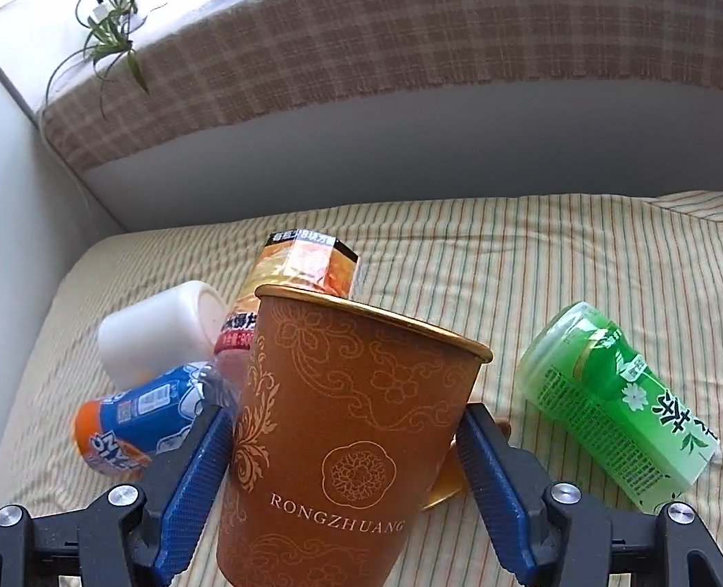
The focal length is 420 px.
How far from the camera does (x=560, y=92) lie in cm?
34.0

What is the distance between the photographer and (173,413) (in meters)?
0.24

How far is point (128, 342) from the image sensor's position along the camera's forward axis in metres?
0.28

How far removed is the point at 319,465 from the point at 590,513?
0.06 metres

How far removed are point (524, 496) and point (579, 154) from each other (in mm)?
415

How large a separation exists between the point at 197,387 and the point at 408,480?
0.19m

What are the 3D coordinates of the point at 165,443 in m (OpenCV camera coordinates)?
(-0.125, 0.096, 0.238)

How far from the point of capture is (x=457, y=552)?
8.00 inches

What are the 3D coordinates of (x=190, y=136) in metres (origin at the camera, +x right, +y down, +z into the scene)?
(-0.207, -0.194, 0.462)

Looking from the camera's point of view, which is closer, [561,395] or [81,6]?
[561,395]

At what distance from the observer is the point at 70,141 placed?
1.573ft

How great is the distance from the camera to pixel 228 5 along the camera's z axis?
337mm

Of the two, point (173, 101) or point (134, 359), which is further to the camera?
point (173, 101)

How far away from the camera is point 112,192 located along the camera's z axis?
0.56 metres

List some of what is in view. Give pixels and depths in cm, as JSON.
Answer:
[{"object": "green bottle", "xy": [613, 401], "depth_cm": 17.5}, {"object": "orange paper cup", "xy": [345, 463], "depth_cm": 8.9}]

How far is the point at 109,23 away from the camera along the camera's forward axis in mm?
301

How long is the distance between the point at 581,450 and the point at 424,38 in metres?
0.35
